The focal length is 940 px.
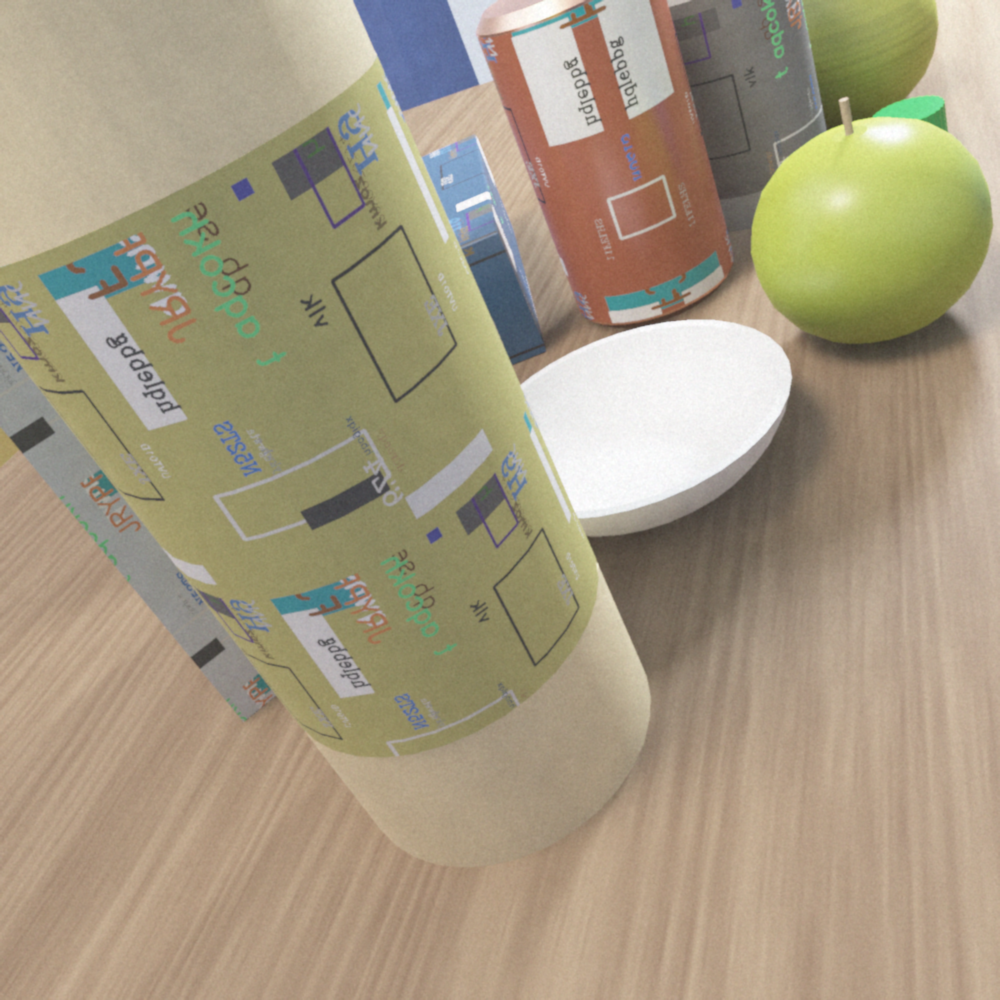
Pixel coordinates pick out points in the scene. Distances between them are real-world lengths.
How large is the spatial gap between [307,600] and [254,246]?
6.0 cm

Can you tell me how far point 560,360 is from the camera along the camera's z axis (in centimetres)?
32.0

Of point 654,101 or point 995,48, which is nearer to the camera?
point 654,101

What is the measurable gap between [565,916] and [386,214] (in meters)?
0.139

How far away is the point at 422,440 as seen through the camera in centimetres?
15.3

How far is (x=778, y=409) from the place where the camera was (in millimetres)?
251

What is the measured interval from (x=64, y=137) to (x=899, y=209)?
0.723ft

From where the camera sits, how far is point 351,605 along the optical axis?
0.161m

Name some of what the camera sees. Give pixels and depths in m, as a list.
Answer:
- bowl [658,419]: 0.309 m

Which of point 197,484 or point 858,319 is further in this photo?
point 858,319

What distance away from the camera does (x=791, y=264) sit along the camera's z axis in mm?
279

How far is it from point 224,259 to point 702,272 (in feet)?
0.864

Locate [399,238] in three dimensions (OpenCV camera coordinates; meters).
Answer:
(-0.015, -0.040, 0.144)

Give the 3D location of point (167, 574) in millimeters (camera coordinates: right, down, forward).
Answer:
(-88, 20, 248)

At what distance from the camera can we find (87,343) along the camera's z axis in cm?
13.3

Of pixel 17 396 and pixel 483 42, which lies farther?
pixel 483 42

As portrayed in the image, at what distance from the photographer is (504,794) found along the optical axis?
192mm

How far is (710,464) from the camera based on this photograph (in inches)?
11.00
